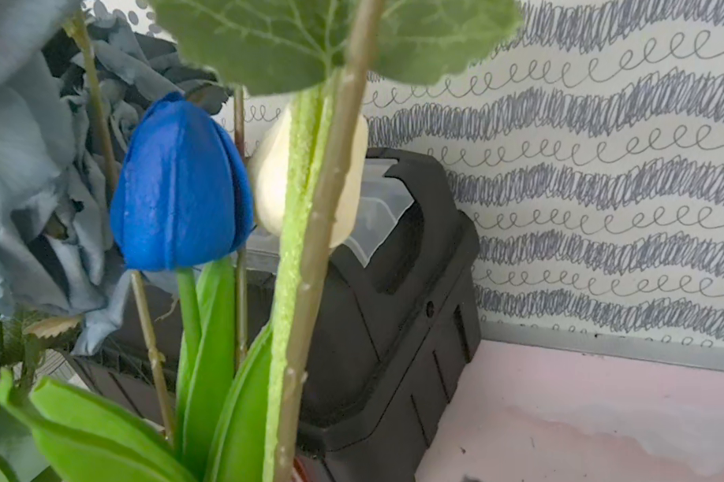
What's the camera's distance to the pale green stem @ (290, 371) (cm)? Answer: 10.1cm.
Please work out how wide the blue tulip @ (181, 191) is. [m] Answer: 0.034m.
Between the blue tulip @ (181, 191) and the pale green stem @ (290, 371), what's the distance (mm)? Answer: 55mm.
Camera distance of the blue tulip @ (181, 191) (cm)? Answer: 13.3cm.
